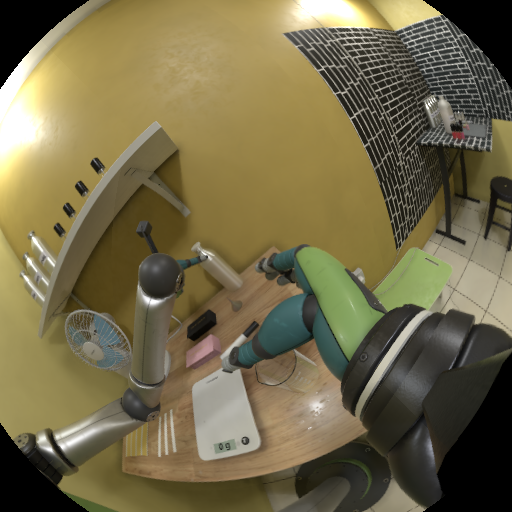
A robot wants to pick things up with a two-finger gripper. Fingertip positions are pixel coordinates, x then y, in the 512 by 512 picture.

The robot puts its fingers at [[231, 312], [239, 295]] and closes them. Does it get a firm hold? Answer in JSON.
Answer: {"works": true}

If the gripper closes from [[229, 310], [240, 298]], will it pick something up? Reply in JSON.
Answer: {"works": true}

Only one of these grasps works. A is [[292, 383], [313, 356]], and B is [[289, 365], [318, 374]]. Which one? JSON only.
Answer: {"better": "B", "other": "finger_hits_object"}

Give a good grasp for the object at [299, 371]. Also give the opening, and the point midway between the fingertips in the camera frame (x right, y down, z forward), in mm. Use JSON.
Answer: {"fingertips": [[289, 396], [306, 350]], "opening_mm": 78, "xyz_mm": [63, 175, 231]}

